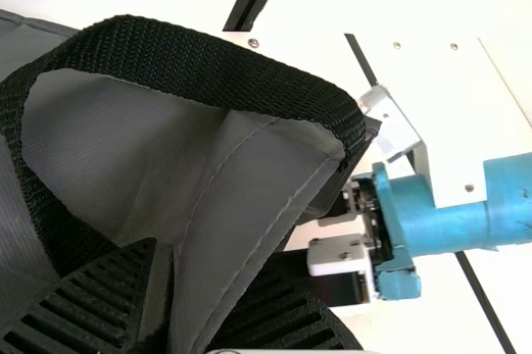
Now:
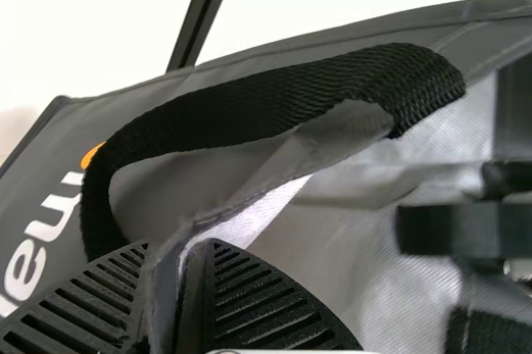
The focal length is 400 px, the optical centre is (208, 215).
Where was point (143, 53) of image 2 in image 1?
out of view
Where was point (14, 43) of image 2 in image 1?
out of view
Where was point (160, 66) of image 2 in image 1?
out of view
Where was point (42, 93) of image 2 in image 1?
out of view
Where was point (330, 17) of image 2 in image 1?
out of view
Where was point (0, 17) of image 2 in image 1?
out of view
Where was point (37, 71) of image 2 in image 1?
out of view
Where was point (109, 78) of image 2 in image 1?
out of view
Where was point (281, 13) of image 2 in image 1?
out of view
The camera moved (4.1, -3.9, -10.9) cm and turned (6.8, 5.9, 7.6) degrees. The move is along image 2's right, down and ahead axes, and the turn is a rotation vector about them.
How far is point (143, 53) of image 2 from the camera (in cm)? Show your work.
Match in image 1: out of view, so can't triangulate
Estimated depth: about 47.3 cm
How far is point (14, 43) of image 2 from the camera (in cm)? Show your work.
Match in image 1: out of view, so can't triangulate
Estimated depth: about 38.2 cm
